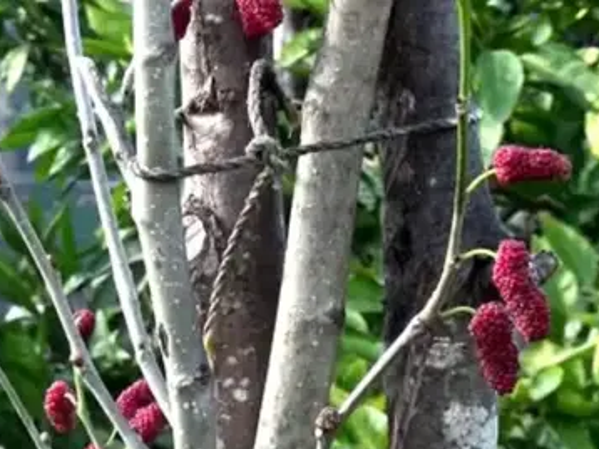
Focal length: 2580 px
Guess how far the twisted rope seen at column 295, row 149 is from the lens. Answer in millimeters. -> Its depth is about 778 millimeters.
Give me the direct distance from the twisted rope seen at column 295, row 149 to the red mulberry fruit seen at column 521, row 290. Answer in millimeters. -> Just about 96 millimeters.
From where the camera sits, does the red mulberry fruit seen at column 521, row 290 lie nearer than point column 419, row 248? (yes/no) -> Yes
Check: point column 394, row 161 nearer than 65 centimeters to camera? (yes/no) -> No
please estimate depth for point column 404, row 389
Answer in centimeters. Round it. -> 90 centimeters.
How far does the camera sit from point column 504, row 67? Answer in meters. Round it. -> Somewhere near 1.14 meters.
